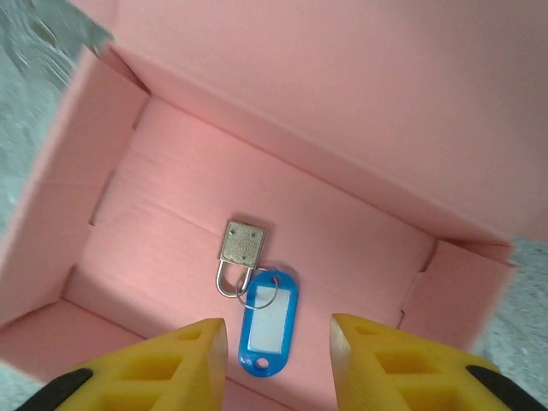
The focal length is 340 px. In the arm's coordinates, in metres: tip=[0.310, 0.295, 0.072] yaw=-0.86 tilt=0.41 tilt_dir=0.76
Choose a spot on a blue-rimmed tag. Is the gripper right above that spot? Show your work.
Blue-rimmed tag: pixel (267, 327)
Going straight down, the gripper lands at: (280, 284)
Error right in the picture ≈ -0.006 m
Error up in the picture ≈ -0.019 m
Picture right, in the arm's axes = (cos(yaw), sin(yaw)) = (cos(-0.86), sin(-0.86)) = (0.652, -0.758)
Picture up, in the arm's axes = (-sin(yaw), cos(yaw)) = (0.758, 0.652)
Move = error right * picture right + error up * picture up = -0.006 * (0.652, -0.758) + (-0.019) * (0.758, 0.652) = (-0.018, -0.008) m
Target = tip + move = (0.310, 0.295) + (-0.018, -0.008) = (0.292, 0.287) m
Distance to move = sqrt((-0.018)^2 + (-0.008)^2) = 0.01970 m
Lined up (within 0.02 m)? 0.01970 < 0.02, so yes
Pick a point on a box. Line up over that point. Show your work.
Box: pixel (330, 126)
Going straight down, the gripper lands at: (280, 284)
Error right in the picture ≈ 0.017 m
Error up in the picture ≈ 0.059 m
Picture right, in the arm's axes = (cos(yaw), sin(yaw)) = (cos(-0.86), sin(-0.86)) = (0.652, -0.758)
Picture up, in the arm's axes = (-sin(yaw), cos(yaw)) = (0.758, 0.652)
Move = error right * picture right + error up * picture up = 0.017 * (0.652, -0.758) + 0.059 * (0.758, 0.652) = (0.056, 0.026) m
Target = tip + move = (0.310, 0.295) + (0.056, 0.026) = (0.366, 0.321) m
Distance to move = sqrt(0.056^2 + 0.026^2) = 0.062 m
Lined up already (within 0.02 m)? 0.062 >= 0.02, so no
